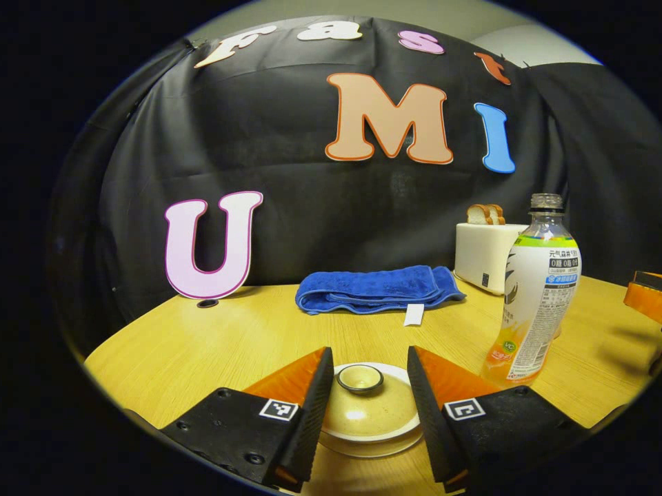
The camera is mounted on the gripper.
Does the spot at (329,383) lie farther from the camera than the spot at (265,154)?
=> No.
How far is the spot at (281,120) from where the picture was taken? Answer in a sentence.
=> The depth of the spot at (281,120) is 55.3 centimetres.
How far does the camera sit from the spot at (438,97)? Answer in a sentence.
=> The range from the camera to the spot at (438,97) is 53.0 centimetres.
Camera-to-spot at (272,379) range? Answer in a sentence.
=> Measured from the camera, the spot at (272,379) is 9.4 centimetres away.
I want to know how far the spot at (329,383) is from the spot at (265,154). Answer in a sentence.
=> The actual distance between the spot at (329,383) and the spot at (265,154) is close to 65.2 centimetres.
